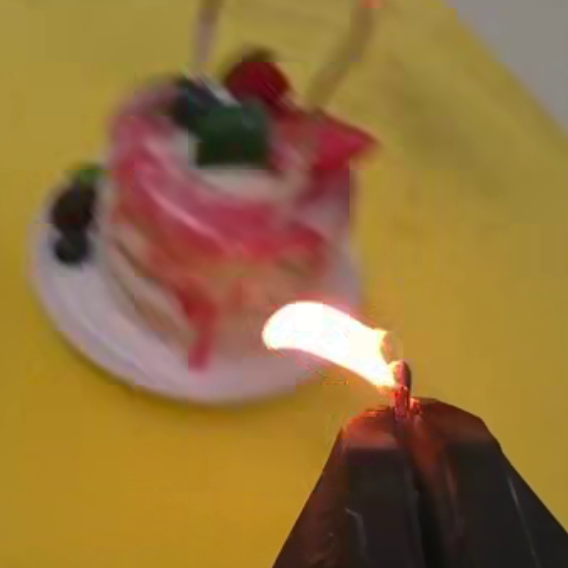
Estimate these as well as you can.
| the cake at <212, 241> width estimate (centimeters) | 8.4 |
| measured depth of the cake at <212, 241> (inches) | 7.4 |
